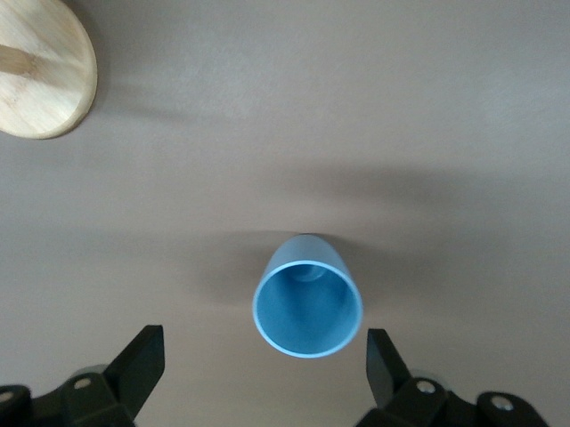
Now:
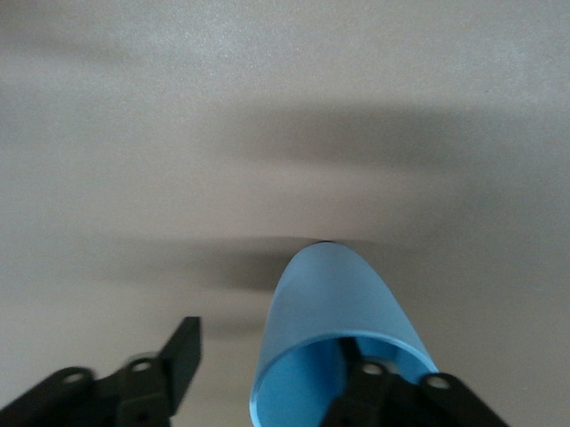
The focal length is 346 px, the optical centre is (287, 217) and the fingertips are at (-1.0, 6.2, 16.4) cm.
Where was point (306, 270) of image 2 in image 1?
[290, 246]
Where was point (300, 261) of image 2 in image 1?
[288, 243]
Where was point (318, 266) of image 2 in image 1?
[298, 243]
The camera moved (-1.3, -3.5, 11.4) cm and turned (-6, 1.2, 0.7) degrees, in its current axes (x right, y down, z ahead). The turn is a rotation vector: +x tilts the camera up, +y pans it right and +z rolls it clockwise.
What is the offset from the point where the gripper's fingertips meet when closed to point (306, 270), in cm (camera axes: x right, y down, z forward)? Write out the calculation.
Match in image 1: (290, 246)
Lens distortion: small
With the camera's turn undone = (290, 246) rotated by (6, -1.2, -0.7) degrees = (283, 210)
Parallax in y = 210 − 270 = -60 px
Pixels from centre = 210 − 217 = -7 px
Depth = (focal length × move down − pixels from centre × move ahead) ÷ parallax = (346 × (-3.5) − (-7) × 11.4) ÷ (-60) = (-1211 − (-79.8)) ÷ (-60) = -1131.2 ÷ (-60) = 18.9 cm
Right of the camera = (x − centre x) × depth ÷ focal length = (306 − 287) × 18.9 ÷ 346 = 1.0 cm
Down from the camera = (y − centre y) × depth ÷ focal length = (270 − 217) × 18.9 ÷ 346 = 2.9 cm
From the fingertips = (right, down, depth) − fingertips = (1.0, 2.9, 18.9) − (-1.0, 6.2, 16.4) = (2.0, -3.3, 2.5) cm
Would closing now pinch that exact spot? no
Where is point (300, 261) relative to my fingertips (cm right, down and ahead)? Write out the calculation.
Match in image 1: (288, 243)
Lens distortion: small
With the camera's turn undone = (288, 243) rotated by (6, -1.2, -0.7) degrees = (281, 207)
Parallax in y = 207 − 261 = -54 px
Pixels from centre = 207 − 217 = -10 px
Depth = (focal length × move down − pixels from centre × move ahead) ÷ parallax = (346 × (-3.5) − (-10) × 11.4) ÷ (-54) = (-1211 − (-114)) ÷ (-54) = -1097 ÷ (-54) = 20.3 cm
Right of the camera = (x − centre x) × depth ÷ focal length = (300 − 287) × 20.3 ÷ 346 = 0.8 cm
Down from the camera = (y − centre y) × depth ÷ focal length = (261 − 217) × 20.3 ÷ 346 = 2.6 cm
From the fingertips = (right, down, depth) − fingertips = (0.8, 2.6, 20.3) − (-1.0, 6.2, 16.4) = (1.8, -3.6, 3.9) cm
Would closing now pinch that exact spot? no
